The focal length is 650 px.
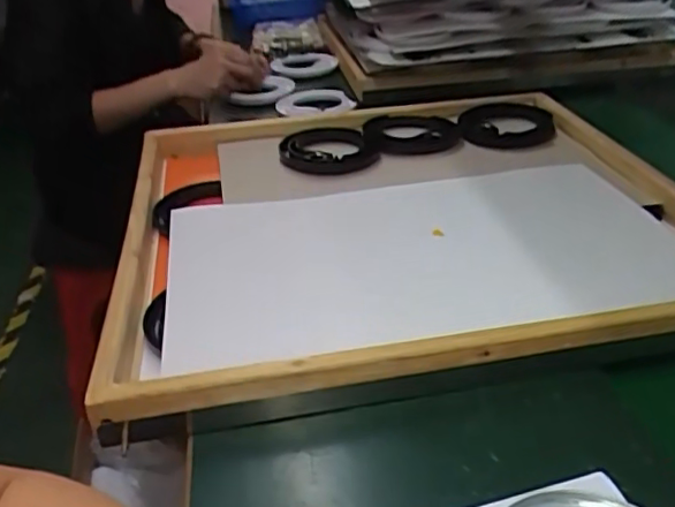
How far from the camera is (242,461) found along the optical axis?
1.613ft

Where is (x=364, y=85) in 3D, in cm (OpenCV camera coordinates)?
(4.7, -29.2, 113.3)

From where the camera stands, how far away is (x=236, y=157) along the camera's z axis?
3.065 ft

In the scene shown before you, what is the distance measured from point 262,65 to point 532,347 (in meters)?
1.002

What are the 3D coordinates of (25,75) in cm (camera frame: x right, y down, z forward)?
(-59.3, -33.9, 124.0)

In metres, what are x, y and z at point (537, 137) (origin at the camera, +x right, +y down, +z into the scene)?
(0.270, -0.156, 0.879)

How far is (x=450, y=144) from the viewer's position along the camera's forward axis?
889 millimetres

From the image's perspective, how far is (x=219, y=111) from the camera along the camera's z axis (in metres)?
1.173

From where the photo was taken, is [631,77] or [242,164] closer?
[242,164]

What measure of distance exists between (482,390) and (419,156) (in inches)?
16.29

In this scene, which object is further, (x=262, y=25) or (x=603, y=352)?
(x=262, y=25)

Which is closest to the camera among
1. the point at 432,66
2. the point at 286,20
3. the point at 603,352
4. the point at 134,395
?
the point at 134,395

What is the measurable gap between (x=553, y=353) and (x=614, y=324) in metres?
0.055

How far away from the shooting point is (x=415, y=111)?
986 mm

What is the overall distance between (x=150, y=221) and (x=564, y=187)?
1.608ft

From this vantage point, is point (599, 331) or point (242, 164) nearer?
point (599, 331)

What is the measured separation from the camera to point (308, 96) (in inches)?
45.54

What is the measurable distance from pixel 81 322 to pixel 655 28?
4.037 ft

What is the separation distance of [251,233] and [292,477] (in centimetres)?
38.9

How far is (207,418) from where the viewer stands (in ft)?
1.611

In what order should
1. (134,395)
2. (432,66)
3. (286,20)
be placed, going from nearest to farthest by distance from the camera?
(134,395) < (432,66) < (286,20)

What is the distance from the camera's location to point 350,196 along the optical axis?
2.544 ft

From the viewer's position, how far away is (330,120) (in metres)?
0.967
